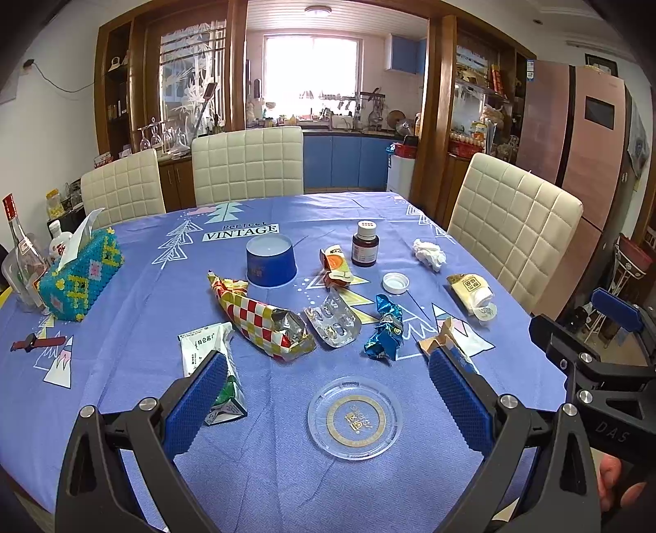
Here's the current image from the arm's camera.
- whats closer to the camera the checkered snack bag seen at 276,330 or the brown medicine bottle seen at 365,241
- The checkered snack bag
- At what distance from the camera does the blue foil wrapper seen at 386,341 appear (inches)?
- 10.4 inches
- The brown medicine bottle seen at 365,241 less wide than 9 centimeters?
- Yes
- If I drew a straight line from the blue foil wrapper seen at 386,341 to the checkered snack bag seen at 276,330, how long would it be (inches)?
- 4.6 inches
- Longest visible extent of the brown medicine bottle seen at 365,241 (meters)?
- 0.076 meters
